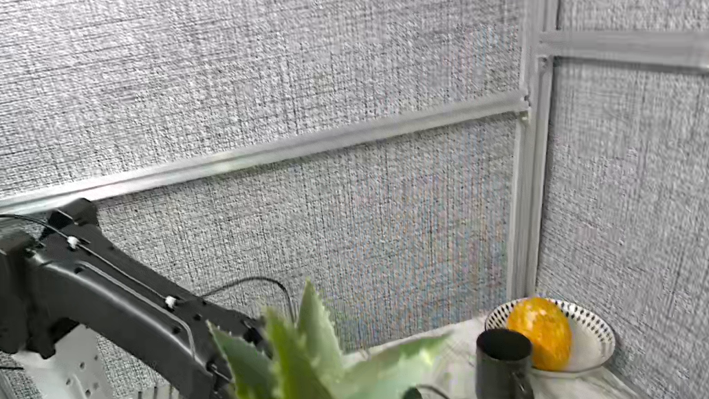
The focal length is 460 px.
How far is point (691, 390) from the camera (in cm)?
67.8
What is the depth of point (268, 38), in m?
0.727
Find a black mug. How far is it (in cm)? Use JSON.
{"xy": [505, 351], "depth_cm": 74.0}
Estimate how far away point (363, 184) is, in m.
0.860
